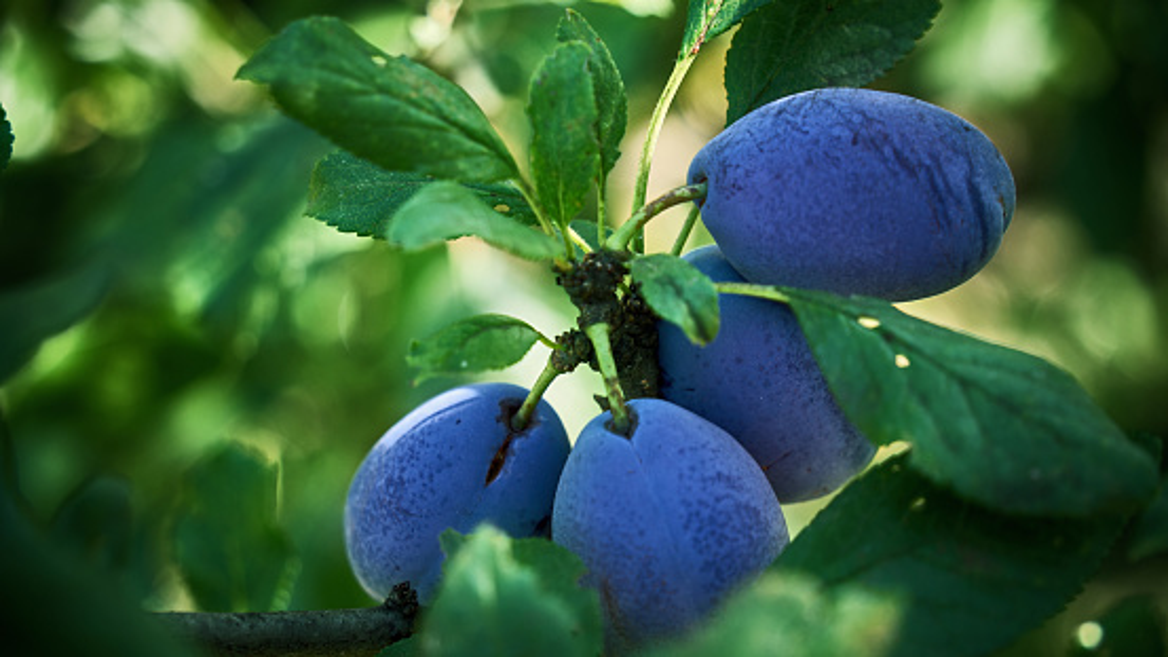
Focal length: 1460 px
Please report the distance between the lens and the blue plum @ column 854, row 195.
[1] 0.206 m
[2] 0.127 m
[1] 0.206 m

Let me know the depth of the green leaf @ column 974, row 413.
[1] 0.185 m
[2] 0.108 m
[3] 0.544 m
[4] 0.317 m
[1] 0.185 m

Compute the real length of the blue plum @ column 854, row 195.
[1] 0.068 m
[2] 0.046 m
[2] 0.046 m

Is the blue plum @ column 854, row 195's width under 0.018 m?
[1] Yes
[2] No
[2] No

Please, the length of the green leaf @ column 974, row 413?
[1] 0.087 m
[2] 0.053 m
[2] 0.053 m

